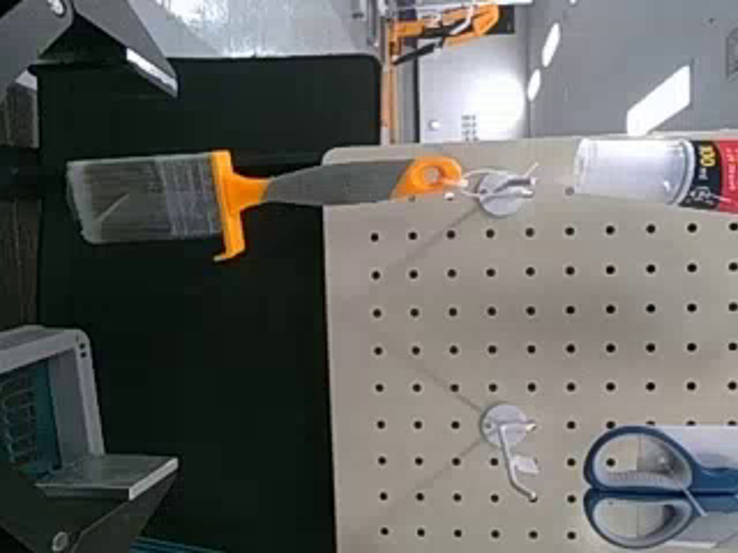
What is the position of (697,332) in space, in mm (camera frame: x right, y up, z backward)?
(237, -41, -338)

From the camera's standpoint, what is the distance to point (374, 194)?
0.286 meters

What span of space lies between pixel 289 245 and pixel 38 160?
0.233m

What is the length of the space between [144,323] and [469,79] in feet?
8.270

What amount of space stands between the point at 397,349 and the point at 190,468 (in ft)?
0.678

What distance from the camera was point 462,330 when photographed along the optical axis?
0.370m

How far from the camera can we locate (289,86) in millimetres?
411

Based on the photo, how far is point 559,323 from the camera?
1.169 feet

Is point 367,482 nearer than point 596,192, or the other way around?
point 596,192

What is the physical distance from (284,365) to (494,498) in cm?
19.4

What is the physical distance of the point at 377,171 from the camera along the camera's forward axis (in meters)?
0.286

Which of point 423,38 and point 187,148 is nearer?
point 187,148

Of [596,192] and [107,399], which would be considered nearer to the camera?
[596,192]

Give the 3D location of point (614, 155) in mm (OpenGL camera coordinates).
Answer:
(129, 64, -252)

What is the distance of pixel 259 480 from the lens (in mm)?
424

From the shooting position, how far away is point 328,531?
417 millimetres

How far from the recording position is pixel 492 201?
0.359 metres

